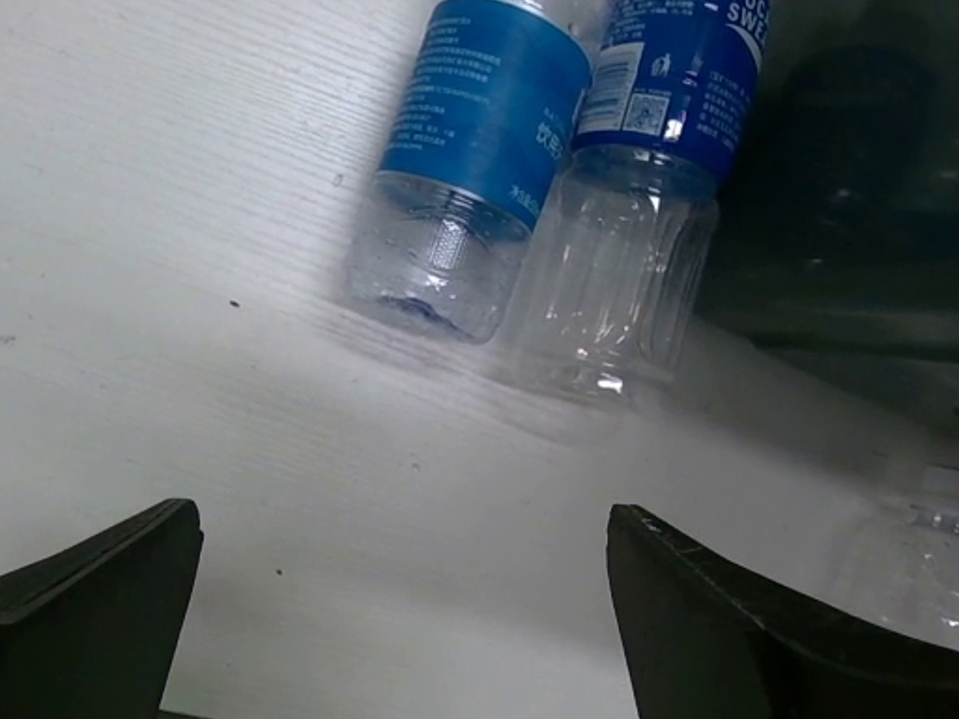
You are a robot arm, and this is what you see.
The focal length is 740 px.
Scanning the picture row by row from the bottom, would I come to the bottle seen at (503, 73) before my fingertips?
No.

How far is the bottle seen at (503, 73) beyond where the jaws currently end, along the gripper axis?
16.6 cm.

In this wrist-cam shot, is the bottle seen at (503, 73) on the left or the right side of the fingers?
Right.

